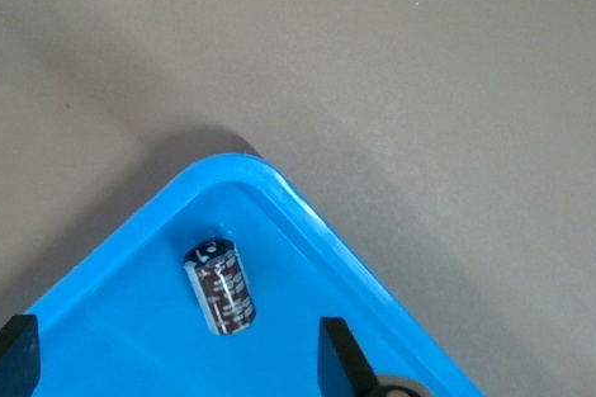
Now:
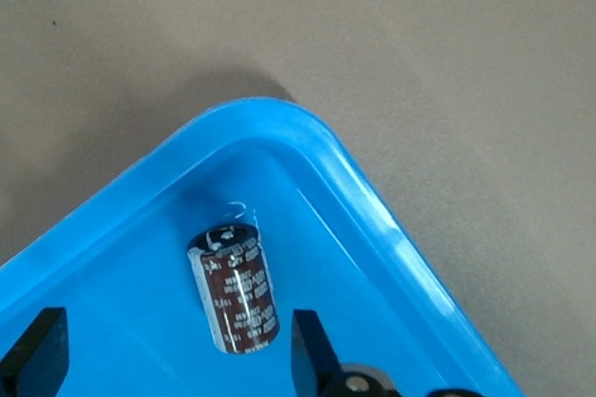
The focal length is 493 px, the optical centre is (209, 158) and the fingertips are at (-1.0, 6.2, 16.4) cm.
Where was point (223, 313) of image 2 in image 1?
[214, 306]
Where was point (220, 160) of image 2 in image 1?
[201, 194]
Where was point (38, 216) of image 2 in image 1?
[67, 249]
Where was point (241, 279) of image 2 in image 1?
[225, 281]
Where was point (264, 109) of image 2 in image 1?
[231, 161]
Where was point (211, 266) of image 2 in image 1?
[202, 274]
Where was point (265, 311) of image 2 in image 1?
[244, 301]
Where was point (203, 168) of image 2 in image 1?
[190, 204]
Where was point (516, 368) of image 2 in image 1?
[432, 322]
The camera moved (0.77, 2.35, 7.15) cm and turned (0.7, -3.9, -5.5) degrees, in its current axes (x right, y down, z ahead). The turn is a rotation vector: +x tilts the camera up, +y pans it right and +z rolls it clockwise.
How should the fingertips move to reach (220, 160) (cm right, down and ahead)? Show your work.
Match in image 1: (201, 194)
Lens distortion: small
Without the rotation = (201, 194) rotated by (-0.7, 3.9, 5.5) degrees = (231, 201)
Parallax in y = 201 - 160 = 41 px
Pixels from centre = 201 - 158 = 43 px
Depth = (focal length × move down - pixels from centre × move ahead) / parallax = (493 × 2.35 - 43 × 7.15) / 41 = (1158.55 - 307.45) / 41 = 851.1 / 41 = 20.8 cm
Right of the camera = (x - centre x) × depth / focal length = (220 - 209) × 20.8 / 493 = 0.5 cm
Down from the camera = (y - centre y) × depth / focal length = (160 - 158) × 20.8 / 493 = 0.1 cm
Offset = (right, down, depth) - fingertips = (0.5, 0.1, 20.8) - (-1.0, 6.2, 16.4) = (1.5, -6.1, 4.4) cm
Between the fingers? no
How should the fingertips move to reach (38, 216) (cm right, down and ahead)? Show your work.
Match in image 1: (67, 249)
Lens distortion: small
Without the rotation = (67, 249) rotated by (-0.7, 3.9, 5.5) degrees = (94, 241)
Parallax in x = 94 - 38 = 56 px
Pixels from centre = 94 - 209 = -115 px
Depth = (focal length × move right - pixels from centre × move ahead) / parallax = (493 × 0.77 - (-115) × 7.15) / 56 = (379.61 - (-822.25)) / 56 = 1201.86 / 56 = 21.5 cm
Right of the camera = (x - centre x) × depth / focal length = (38 - 209) × 21.5 / 493 = -7.5 cm
Down from the camera = (y - centre y) × depth / focal length = (216 - 158) × 21.5 / 493 = 2.5 cm
Offset = (right, down, depth) - fingertips = (-7.5, 2.5, 21.5) - (-1.0, 6.2, 16.4) = (-6.5, -3.7, 5.1) cm
Between the fingers? no
